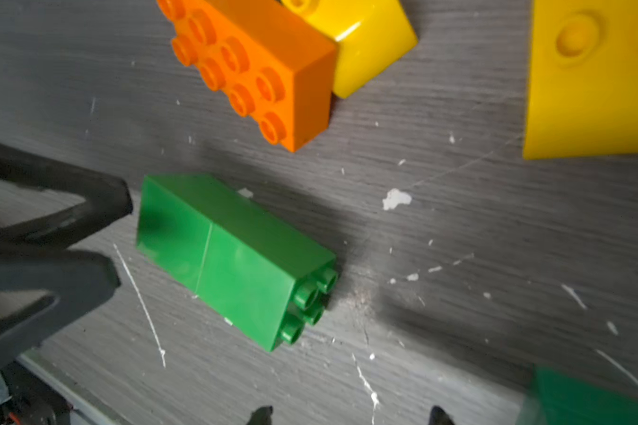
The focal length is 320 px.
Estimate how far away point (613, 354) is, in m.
0.099
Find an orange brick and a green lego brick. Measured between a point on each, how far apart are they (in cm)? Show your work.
Orange brick: pixel (262, 57), depth ≈ 9.4 cm
Green lego brick: pixel (249, 264), depth ≈ 11.3 cm
Offset across the image ≈ 5.9 cm
Depth offset = 11.3 − 9.4 = 1.9 cm
Straight-line distance = √(offset across the image² + depth offset²) = √(5.9² + 1.9²) = 6.2 cm
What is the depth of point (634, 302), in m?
0.094
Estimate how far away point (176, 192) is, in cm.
12.5
